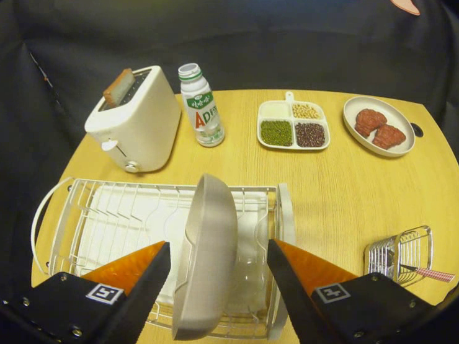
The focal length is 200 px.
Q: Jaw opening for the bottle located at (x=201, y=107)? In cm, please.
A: 5.4 centimetres
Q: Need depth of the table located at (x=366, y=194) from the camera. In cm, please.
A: 31.3 centimetres
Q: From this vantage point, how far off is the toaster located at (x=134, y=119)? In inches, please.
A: 11.8 inches
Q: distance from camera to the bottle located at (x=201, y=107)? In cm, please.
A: 33.5 centimetres
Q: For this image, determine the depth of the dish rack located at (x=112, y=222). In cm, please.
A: 34.4 centimetres
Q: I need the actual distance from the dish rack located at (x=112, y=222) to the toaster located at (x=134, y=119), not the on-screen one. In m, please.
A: 0.230 metres
